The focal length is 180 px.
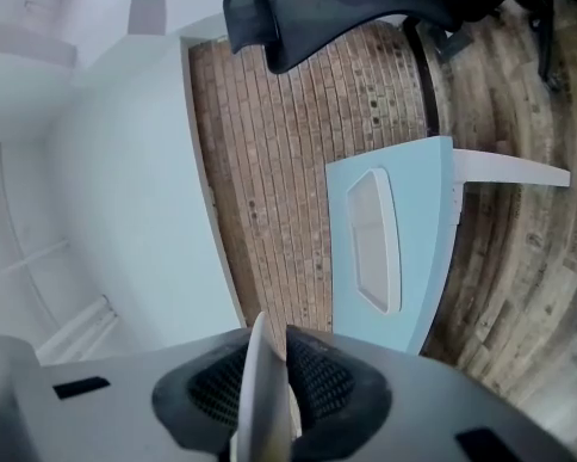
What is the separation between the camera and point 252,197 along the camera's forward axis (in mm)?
1023

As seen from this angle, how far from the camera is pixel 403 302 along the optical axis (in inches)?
12.61

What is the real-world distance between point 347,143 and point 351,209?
1.889 feet

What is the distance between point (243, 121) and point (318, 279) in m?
1.072

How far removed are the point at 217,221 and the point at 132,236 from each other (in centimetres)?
61.1

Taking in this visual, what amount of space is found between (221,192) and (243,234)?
28.8cm

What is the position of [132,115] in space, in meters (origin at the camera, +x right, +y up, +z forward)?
(-0.888, 0.689, 0.736)

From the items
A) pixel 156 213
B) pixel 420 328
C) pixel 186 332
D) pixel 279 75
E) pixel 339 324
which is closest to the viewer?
pixel 420 328

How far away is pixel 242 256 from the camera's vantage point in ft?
3.721

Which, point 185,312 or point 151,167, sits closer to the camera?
point 151,167

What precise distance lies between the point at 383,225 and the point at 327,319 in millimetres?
1163

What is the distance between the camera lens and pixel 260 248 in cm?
111.7

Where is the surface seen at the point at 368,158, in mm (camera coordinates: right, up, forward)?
(203, 183, 422)

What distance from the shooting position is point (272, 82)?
831 millimetres

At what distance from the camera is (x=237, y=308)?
1.149 meters

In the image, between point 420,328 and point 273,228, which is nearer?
point 420,328

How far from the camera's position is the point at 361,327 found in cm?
59.4

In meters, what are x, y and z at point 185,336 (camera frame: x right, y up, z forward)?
(-0.841, -0.864, 1.215)

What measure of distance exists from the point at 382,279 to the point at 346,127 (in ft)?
2.836

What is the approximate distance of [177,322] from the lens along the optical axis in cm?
117.1

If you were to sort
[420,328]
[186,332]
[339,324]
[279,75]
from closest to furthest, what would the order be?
[420,328]
[279,75]
[339,324]
[186,332]

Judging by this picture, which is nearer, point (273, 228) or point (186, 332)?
point (273, 228)

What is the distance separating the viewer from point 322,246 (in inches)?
43.46
